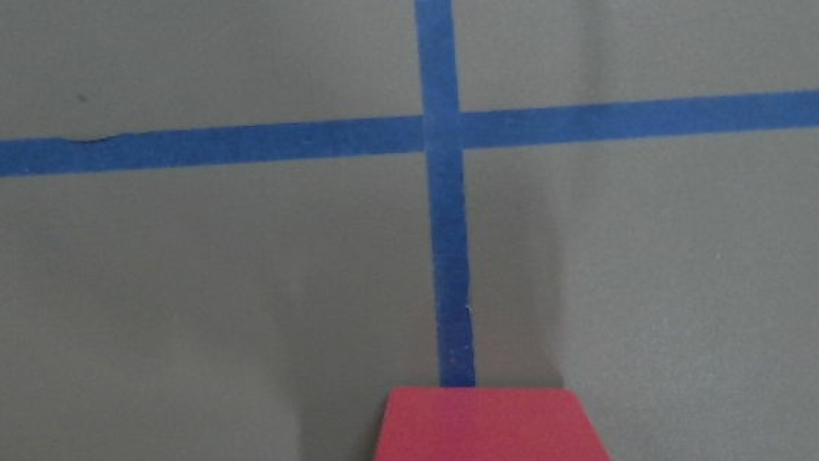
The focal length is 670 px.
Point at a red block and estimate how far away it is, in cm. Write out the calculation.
Pixel: (449, 440)
Edges: (379, 439), (598, 439)
Size in the image = 598 - 379 = 219 px
True size ≈ 5.1 cm
Depth = focal length * true size / size in the image = 670 * 5.1 / 219 = 15.6 cm
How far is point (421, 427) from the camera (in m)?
0.161
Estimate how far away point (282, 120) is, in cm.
18.4
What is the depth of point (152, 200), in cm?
18.5
